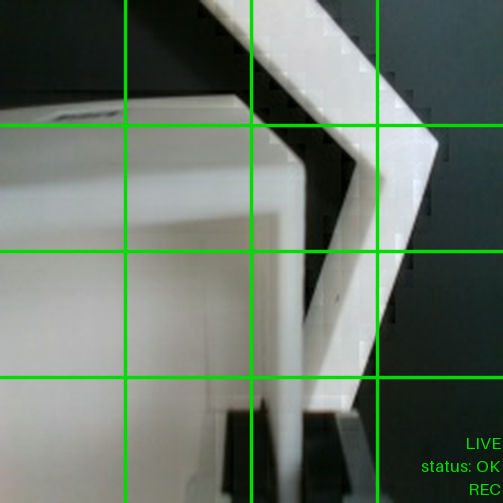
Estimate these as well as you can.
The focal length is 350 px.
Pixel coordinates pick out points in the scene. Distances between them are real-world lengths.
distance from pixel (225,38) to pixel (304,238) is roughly 7.0cm
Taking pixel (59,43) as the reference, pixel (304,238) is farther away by 3.3cm.
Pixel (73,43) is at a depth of 15.7cm.
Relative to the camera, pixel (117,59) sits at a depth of 16.2cm.
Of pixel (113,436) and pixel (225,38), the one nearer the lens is pixel (113,436).
